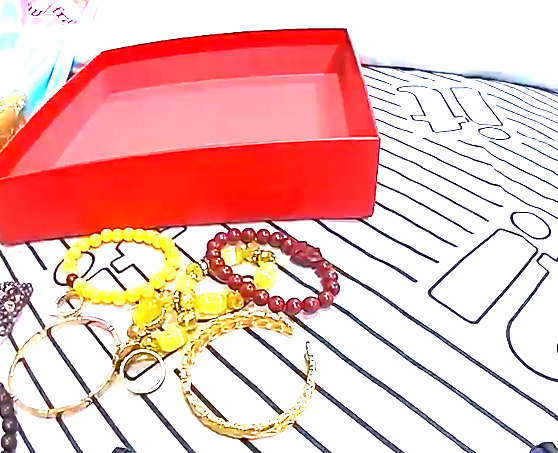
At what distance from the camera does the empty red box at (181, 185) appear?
10.1 in.

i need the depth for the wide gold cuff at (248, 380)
7.5 in.

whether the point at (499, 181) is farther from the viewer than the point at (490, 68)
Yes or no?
No.

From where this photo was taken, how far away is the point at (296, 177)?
9.8 in.

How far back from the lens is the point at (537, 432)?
6.1 in.

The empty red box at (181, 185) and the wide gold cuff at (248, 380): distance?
4.6 in.

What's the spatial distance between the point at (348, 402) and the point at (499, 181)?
7.7 in.

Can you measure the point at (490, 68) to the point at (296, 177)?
11.9 in.

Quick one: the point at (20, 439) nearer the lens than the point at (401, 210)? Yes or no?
Yes.

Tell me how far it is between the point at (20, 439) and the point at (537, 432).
8.9 in.

